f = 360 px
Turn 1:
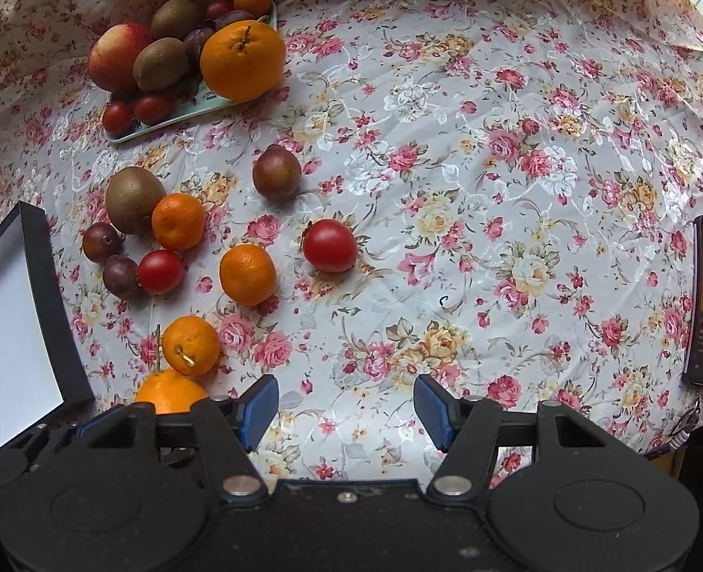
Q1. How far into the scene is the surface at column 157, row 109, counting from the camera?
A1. 25.0 cm

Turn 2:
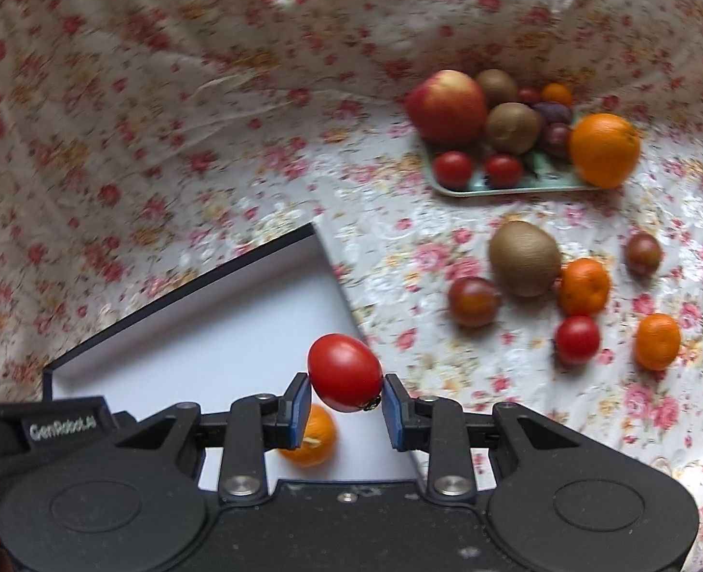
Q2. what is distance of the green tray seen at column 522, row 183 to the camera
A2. 28.3 cm

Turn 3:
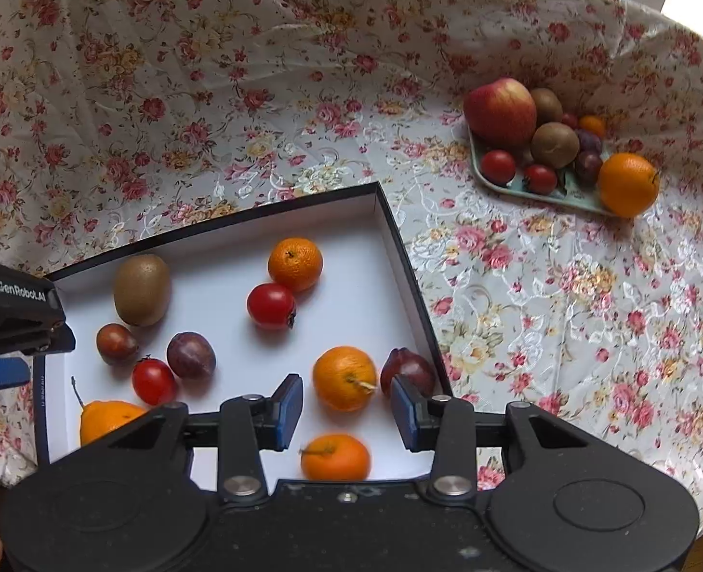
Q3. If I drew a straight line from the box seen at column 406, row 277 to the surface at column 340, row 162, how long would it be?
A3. 15.1 cm

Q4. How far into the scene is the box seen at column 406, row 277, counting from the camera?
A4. 24.2 cm

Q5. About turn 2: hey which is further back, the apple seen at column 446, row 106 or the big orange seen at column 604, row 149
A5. the apple

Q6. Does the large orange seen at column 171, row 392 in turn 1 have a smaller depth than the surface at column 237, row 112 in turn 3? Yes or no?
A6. yes

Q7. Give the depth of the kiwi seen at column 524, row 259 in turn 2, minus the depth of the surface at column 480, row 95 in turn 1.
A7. -3.4 cm

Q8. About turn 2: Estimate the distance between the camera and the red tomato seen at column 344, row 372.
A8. 12.3 cm

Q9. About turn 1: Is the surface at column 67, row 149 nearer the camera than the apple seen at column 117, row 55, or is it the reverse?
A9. the apple seen at column 117, row 55

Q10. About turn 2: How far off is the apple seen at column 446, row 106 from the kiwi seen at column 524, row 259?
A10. 14.5 cm

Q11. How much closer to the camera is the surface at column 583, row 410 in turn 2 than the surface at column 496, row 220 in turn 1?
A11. 4.6 cm

